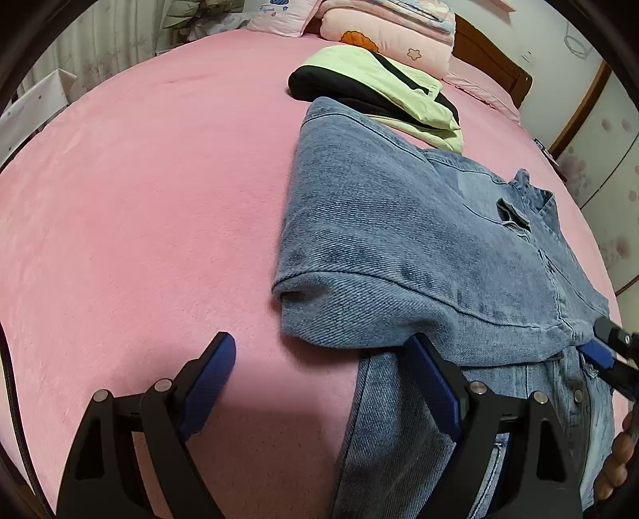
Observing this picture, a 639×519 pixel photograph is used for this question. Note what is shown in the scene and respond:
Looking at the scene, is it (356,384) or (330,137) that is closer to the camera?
(356,384)

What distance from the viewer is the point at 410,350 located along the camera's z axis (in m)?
0.104

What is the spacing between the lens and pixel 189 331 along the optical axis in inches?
4.22

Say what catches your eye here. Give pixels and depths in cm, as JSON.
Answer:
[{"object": "pink bed", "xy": [139, 199], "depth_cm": 14.2}, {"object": "denim jacket", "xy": [399, 239], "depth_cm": 11.2}]

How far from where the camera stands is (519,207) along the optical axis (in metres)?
0.269

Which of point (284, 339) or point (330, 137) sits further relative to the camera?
point (330, 137)

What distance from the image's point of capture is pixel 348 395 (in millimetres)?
108

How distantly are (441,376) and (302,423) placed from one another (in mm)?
65

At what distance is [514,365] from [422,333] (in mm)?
104

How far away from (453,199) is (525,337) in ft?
0.407

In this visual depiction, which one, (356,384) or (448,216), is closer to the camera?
(356,384)

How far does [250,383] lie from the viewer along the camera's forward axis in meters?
0.102

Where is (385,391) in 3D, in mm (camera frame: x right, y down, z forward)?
(32, 58, 104)

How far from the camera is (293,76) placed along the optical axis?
258mm

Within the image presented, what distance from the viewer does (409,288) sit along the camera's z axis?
10.3cm

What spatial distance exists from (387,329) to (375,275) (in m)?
0.024

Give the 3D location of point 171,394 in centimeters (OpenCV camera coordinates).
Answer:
(-4.9, 4.2, 6.3)

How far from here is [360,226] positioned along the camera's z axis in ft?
0.356
